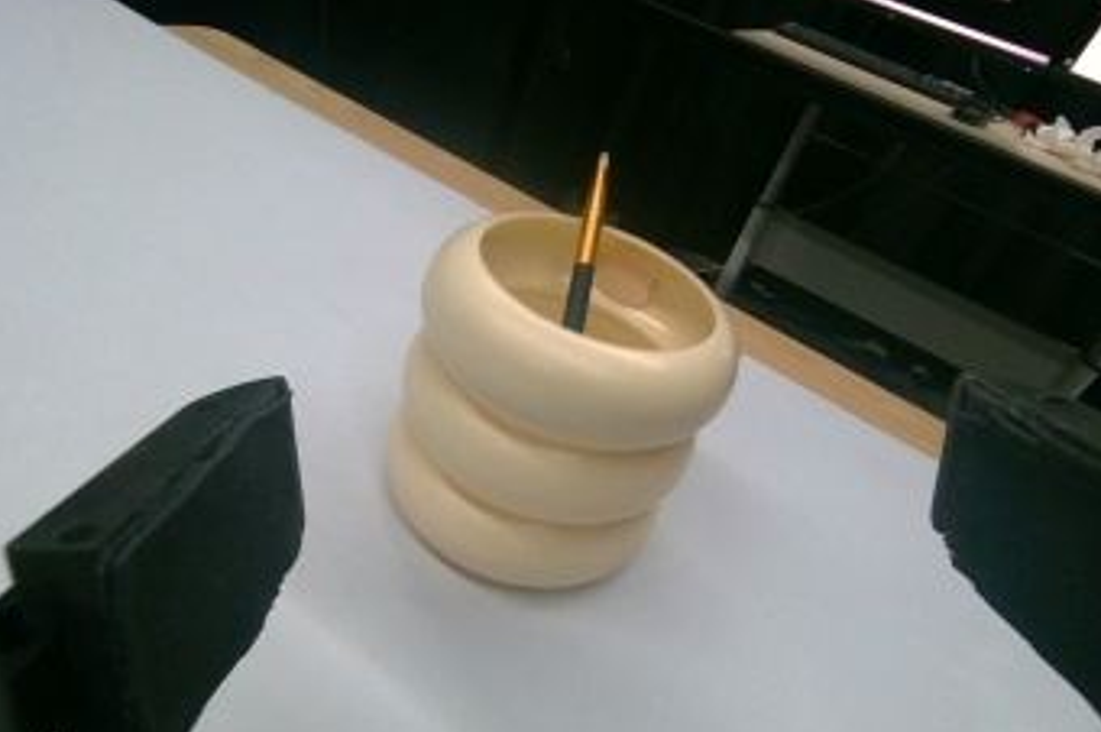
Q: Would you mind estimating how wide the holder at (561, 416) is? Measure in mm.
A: 96mm
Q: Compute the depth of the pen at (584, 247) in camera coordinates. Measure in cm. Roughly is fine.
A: 24cm
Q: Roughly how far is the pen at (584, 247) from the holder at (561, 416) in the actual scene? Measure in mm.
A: 75mm
